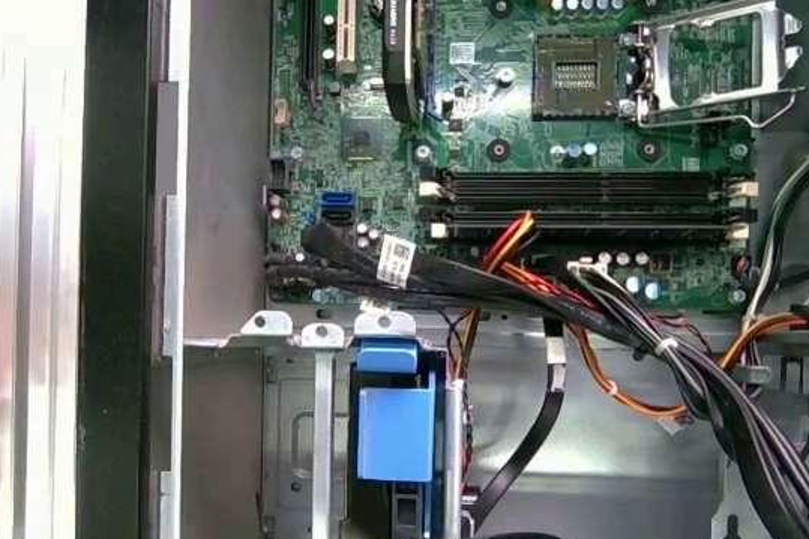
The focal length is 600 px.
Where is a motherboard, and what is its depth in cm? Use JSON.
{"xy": [449, 104], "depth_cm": 30.0}
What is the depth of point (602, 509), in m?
0.317
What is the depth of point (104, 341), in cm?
15.9
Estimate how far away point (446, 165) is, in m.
0.307
